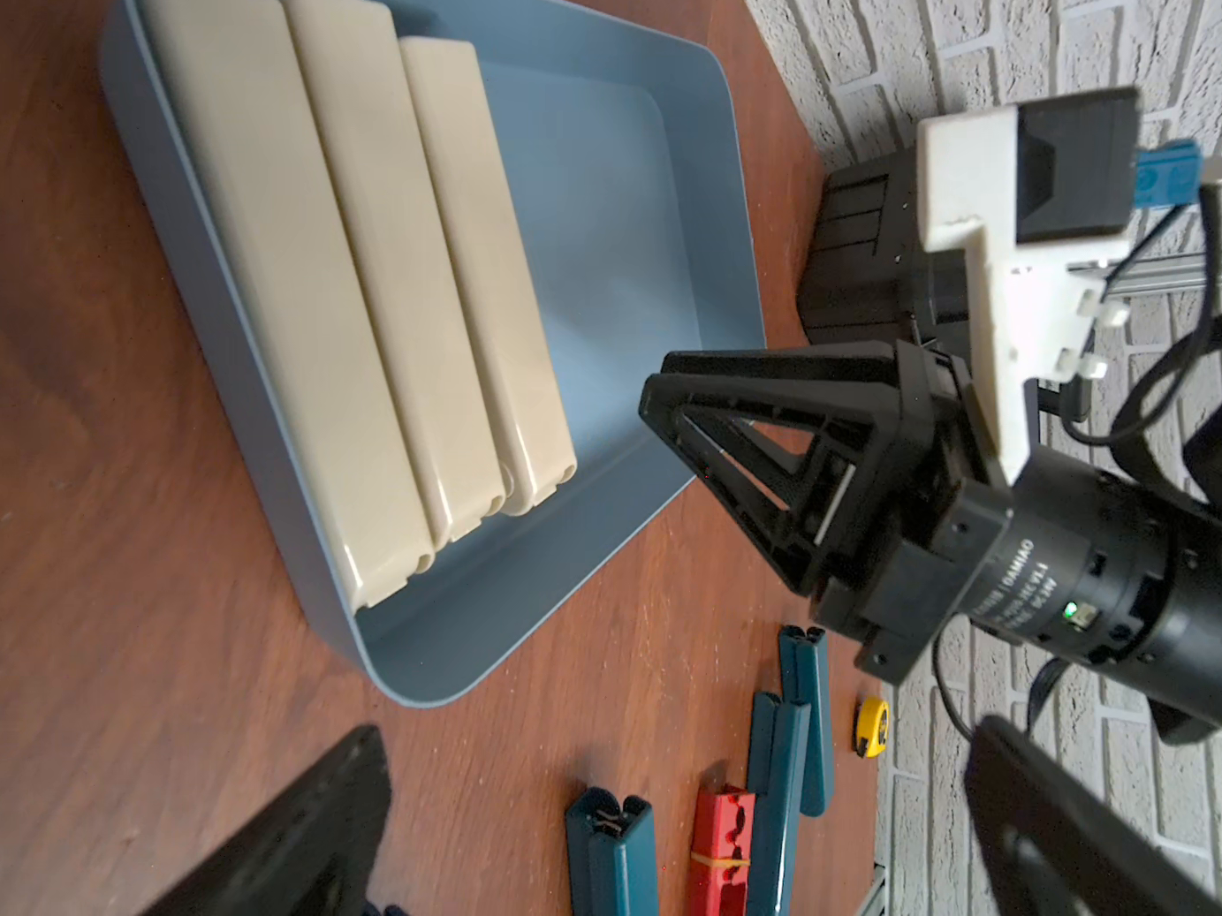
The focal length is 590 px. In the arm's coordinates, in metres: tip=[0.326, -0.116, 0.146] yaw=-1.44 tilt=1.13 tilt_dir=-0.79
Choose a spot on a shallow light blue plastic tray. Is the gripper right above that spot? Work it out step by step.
Shallow light blue plastic tray: pixel (612, 108)
Going straight down, the gripper lands at: (329, 641)
Error right in the image ~ 0.140 m
Error up in the image ~ 0.212 m
Image right, in the arm's axes = (cos(yaw), sin(yaw)) = (cos(-1.44), sin(-1.44)) = (0.130, -0.991)
Image up, in the arm's axes = (-sin(yaw), cos(yaw)) = (0.991, 0.130)
Move = error right * image right + error up * image up = 0.140 * (0.130, -0.991) + 0.212 * (0.991, 0.130) = (0.228, -0.111) m
Target = tip + move = (0.326, -0.116) + (0.228, -0.111) = (0.554, -0.227) m
Length of the move = sqrt(0.228**2 + (-0.111)**2) = 0.254 m
Lined up (within 0.02 m)? 0.254 >= 0.02, so no
